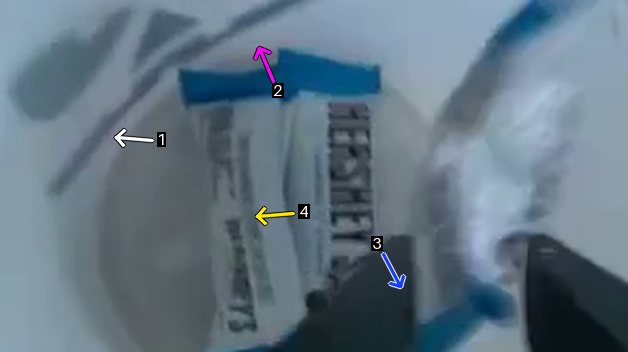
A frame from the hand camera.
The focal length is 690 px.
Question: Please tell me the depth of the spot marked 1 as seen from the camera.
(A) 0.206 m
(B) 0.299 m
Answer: A

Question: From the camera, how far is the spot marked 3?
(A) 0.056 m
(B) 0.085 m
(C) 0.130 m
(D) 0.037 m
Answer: B

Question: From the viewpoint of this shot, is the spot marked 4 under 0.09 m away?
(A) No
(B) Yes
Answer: A

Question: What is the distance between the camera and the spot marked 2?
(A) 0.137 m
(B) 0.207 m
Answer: B

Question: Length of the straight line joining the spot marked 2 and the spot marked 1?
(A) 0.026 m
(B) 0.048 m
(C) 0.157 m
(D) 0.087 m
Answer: B

